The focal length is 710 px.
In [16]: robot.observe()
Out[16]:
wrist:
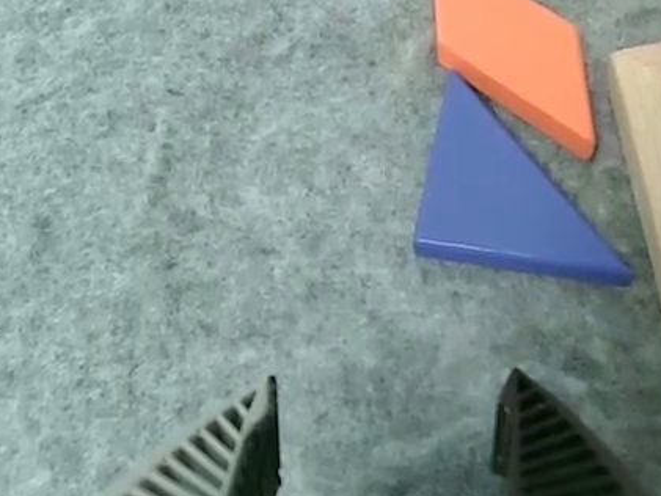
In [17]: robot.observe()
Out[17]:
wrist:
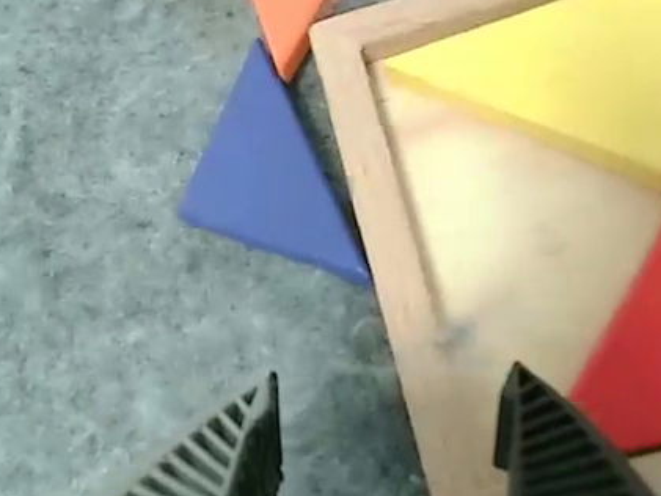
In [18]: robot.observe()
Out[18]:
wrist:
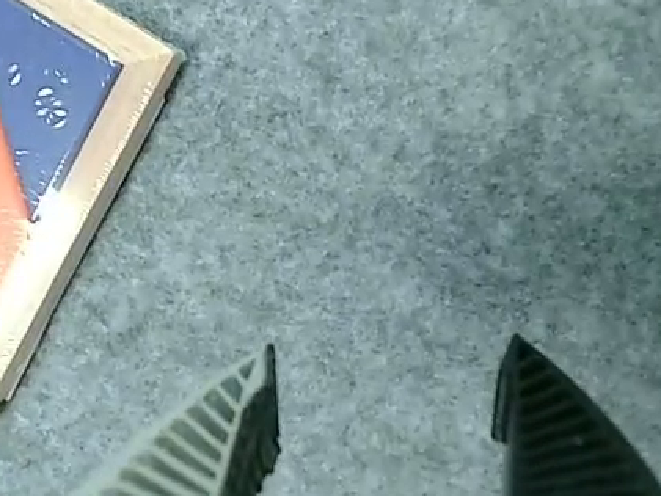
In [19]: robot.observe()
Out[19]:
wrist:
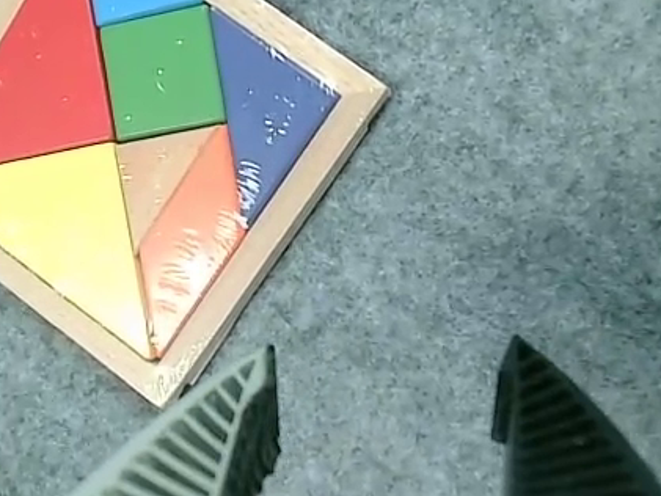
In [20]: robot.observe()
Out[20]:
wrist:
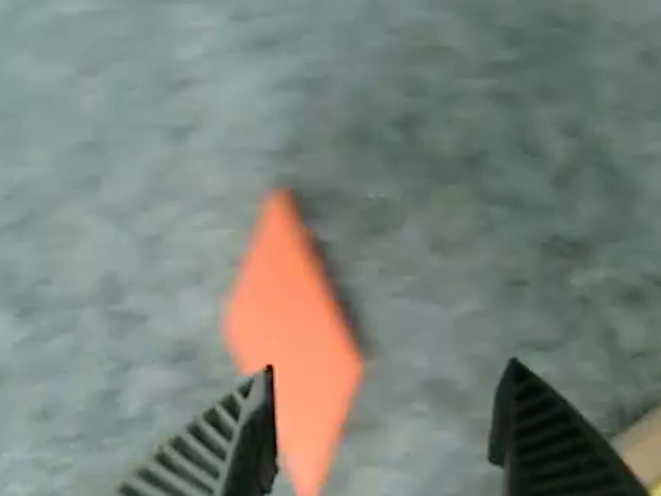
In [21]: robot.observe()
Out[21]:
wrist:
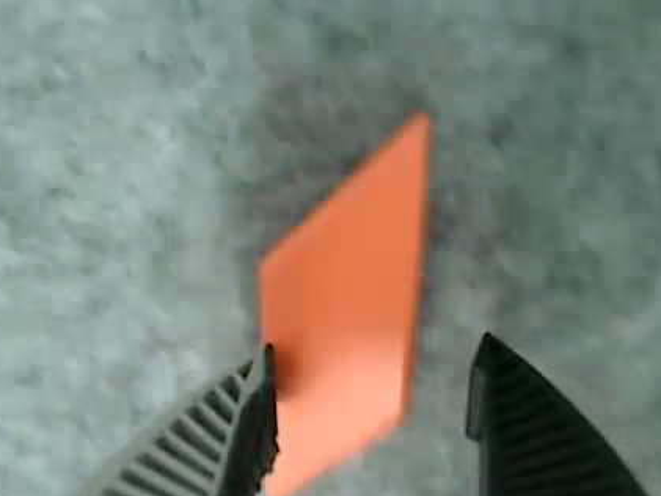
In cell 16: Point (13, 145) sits twenty-one centimetres from the camera.
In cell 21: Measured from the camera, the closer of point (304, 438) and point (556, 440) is point (556, 440).
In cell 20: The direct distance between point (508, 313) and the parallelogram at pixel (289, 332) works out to five centimetres.
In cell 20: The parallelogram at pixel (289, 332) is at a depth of seventeen centimetres.
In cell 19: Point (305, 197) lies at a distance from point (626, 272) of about nine centimetres.
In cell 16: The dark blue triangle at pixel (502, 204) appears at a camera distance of sixteen centimetres.
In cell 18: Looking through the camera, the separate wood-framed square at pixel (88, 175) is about eighteen centimetres away.
